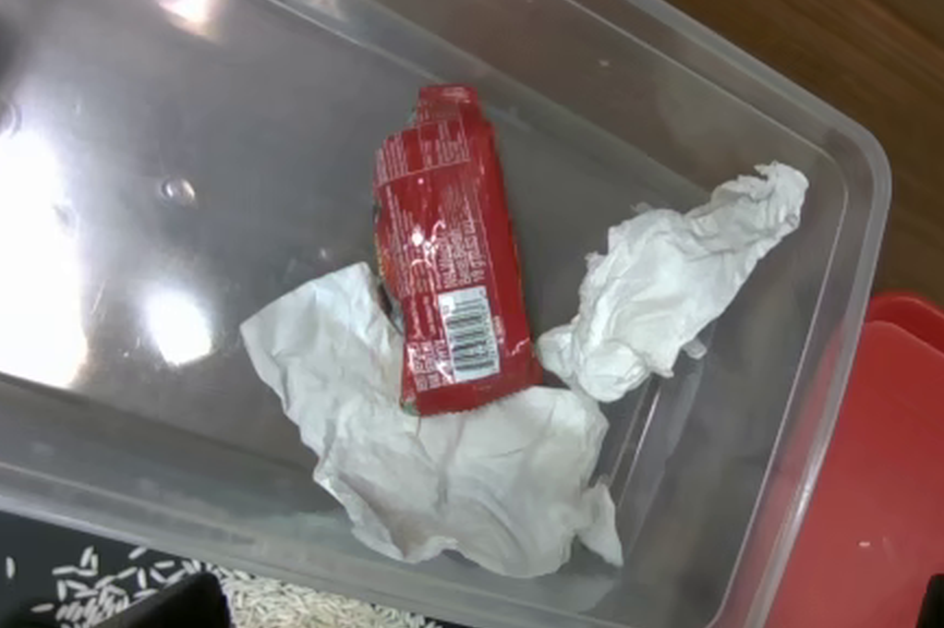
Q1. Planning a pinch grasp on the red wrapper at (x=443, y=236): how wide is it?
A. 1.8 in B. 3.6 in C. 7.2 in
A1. A

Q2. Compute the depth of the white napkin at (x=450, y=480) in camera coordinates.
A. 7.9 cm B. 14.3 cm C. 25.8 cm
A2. C

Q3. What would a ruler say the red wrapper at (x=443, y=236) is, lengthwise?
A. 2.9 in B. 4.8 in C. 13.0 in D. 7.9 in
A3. B

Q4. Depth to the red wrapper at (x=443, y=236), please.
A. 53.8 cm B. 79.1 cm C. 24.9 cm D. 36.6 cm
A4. C

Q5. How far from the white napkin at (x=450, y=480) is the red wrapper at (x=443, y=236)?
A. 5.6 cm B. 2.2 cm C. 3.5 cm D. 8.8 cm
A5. D

